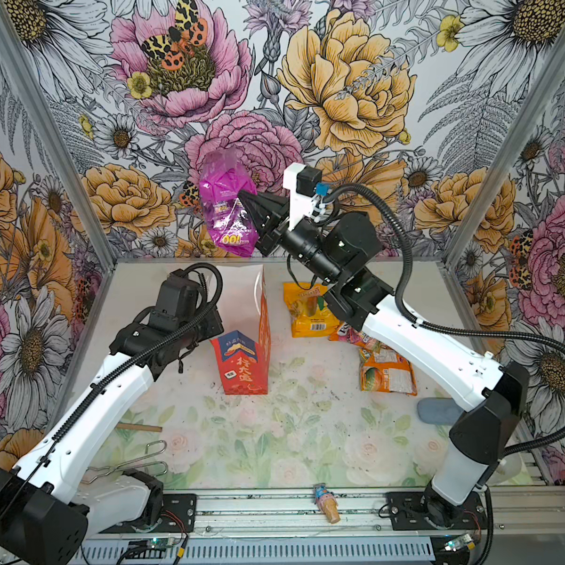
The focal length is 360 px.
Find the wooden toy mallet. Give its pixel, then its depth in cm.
(121, 425), 87.4 cm
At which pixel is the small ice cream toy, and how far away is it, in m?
(327, 502), 0.744 m
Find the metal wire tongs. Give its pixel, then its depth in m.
(120, 466), 0.814 m
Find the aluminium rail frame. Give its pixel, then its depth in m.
(344, 527), 0.748 m
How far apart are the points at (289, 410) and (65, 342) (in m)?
0.66
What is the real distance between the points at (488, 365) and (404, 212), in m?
0.76
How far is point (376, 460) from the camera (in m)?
0.83
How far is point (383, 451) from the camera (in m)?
0.84
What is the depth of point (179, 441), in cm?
85.2
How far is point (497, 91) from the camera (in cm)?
86.4
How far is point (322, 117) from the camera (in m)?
0.91
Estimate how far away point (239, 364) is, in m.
0.83
